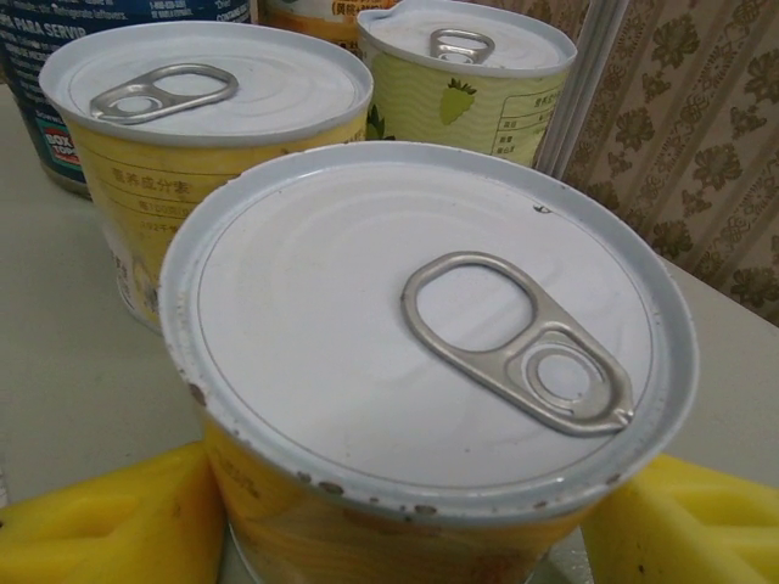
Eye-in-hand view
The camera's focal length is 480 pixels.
Which of the blue can at 37,27 or the pale pull-tab lid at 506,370 sits with a smaller gap to the image's upper border? the blue can
If the yellow can at 385,453 tows the pale pull-tab lid behind it, which way is the pair heading in the image, right or left? left
If the image were rotated 180 degrees, which side of the pale pull-tab lid would the yellow can at 385,453 be on, left or right? right
Someone ordered these by distance from the lens, farthest first: the blue can at 37,27, then the pale pull-tab lid. Is that wrong or correct? correct
With one ping from a sonar on the camera, would it pick up the echo off the blue can at 37,27 before the one off the yellow can at 385,453? no
